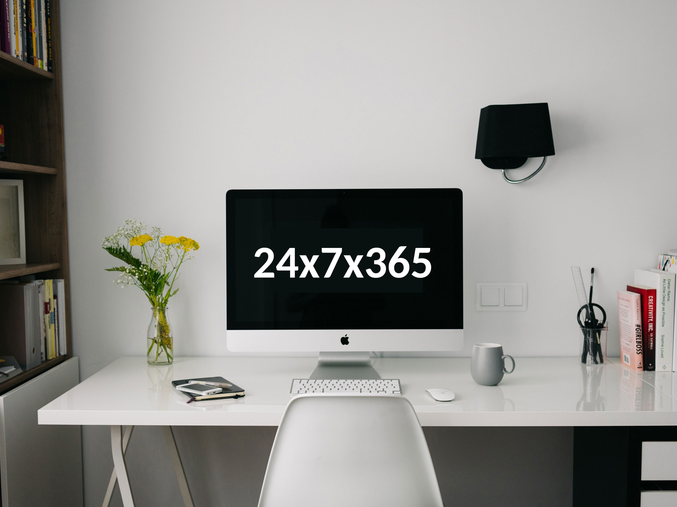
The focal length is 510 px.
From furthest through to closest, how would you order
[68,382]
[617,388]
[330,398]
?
[68,382] > [617,388] > [330,398]

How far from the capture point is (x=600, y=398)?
1347mm

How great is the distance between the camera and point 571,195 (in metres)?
1.79

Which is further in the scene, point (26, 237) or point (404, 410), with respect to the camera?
point (26, 237)

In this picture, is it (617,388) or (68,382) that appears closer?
(617,388)

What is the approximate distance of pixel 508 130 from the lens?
5.45ft

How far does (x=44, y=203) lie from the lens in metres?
1.77

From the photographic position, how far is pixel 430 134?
178 cm

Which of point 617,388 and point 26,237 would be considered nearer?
point 617,388

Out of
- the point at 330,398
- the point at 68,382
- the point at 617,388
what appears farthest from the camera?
the point at 68,382

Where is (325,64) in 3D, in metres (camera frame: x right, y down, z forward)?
(-0.05, -0.66, 1.77)

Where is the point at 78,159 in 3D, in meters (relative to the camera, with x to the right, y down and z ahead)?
(-0.92, -0.33, 1.81)

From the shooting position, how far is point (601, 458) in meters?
1.46

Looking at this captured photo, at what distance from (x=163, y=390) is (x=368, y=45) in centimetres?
130

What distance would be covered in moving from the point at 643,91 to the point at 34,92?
2094 millimetres

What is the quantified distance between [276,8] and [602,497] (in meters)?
1.85

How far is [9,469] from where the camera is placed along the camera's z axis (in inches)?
54.7

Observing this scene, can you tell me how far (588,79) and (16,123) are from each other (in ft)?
6.45

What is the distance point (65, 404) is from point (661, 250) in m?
1.94

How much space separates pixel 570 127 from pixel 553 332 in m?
0.72

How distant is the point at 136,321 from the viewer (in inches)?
72.8

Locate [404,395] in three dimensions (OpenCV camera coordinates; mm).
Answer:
(178, 384, 1380)

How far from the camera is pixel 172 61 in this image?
5.84 ft
